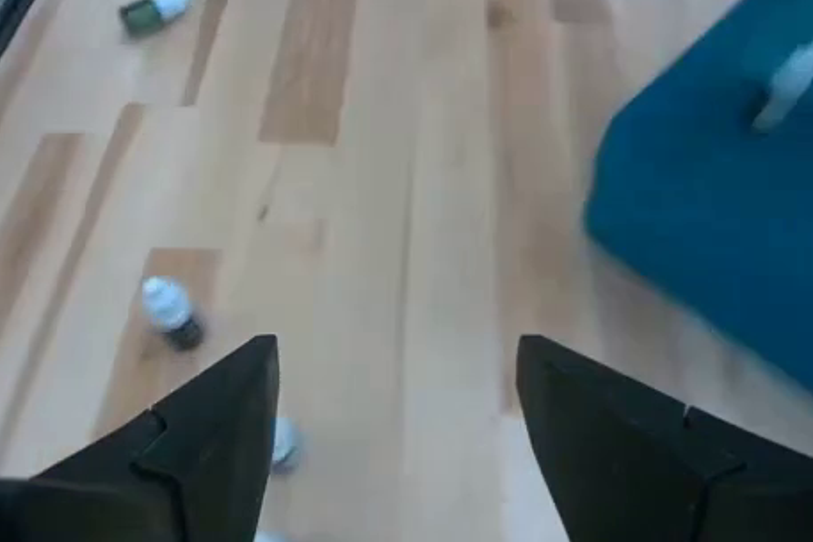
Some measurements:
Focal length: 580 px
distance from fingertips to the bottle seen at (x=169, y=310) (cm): 15
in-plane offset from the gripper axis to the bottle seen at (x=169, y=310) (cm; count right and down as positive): -8, 5
